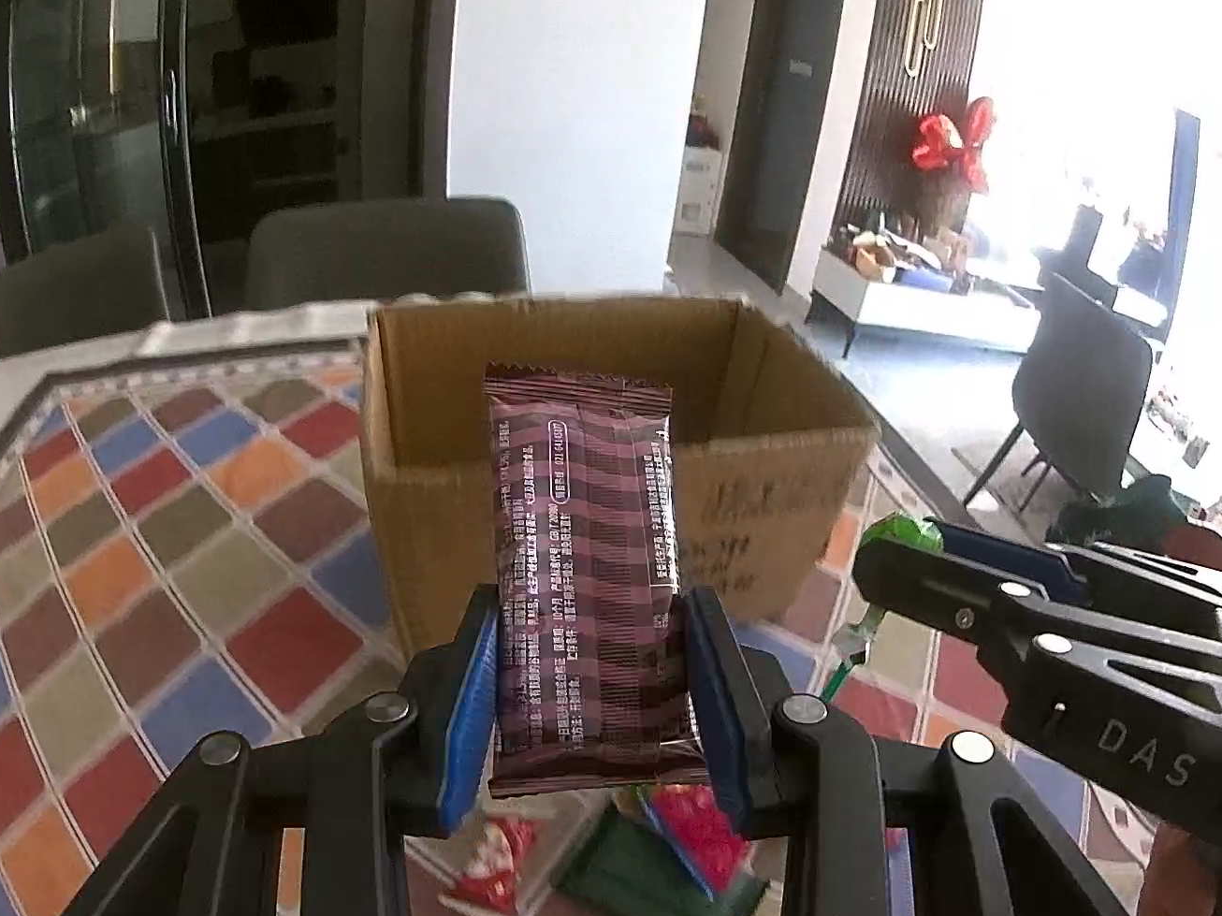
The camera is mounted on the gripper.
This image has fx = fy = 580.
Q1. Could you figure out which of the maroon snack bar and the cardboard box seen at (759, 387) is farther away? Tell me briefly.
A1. The more distant is the cardboard box.

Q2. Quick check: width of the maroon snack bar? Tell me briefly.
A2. Roughly 1.5in.

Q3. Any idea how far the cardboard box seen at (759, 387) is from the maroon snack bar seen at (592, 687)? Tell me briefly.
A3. 11.0in

